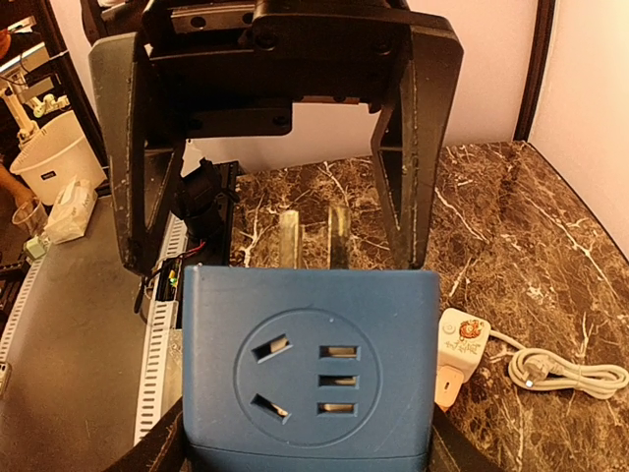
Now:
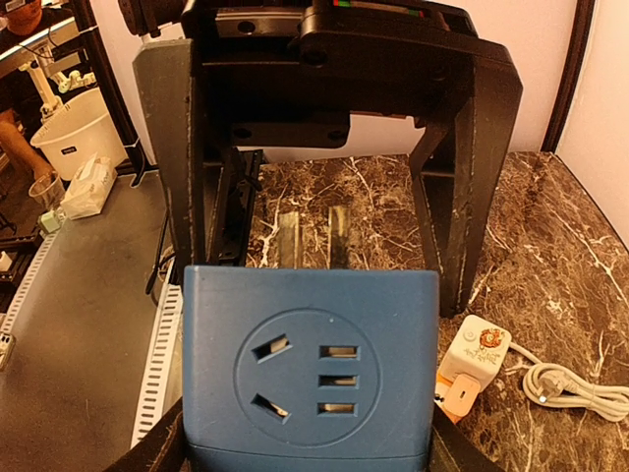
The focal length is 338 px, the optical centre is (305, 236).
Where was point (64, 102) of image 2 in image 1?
[40, 127]
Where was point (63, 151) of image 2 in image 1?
[43, 177]
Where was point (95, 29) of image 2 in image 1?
[66, 53]
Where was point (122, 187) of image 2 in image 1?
[103, 208]
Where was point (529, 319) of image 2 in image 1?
[510, 306]
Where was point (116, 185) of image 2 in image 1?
[97, 206]
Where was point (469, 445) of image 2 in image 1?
on the gripper
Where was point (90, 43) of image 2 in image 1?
[62, 67]
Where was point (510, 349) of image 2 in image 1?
[493, 338]
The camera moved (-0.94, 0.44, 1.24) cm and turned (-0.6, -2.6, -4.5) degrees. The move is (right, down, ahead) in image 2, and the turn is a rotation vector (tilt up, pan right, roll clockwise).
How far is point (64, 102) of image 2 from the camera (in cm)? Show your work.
In image 1: (40, 127)
Lens distortion: too large to triangulate
Depth by eye ≈ 94.5 cm
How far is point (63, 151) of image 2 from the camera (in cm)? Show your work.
In image 1: (43, 177)
Lens distortion: too large to triangulate
Depth by eye ≈ 65.4 cm
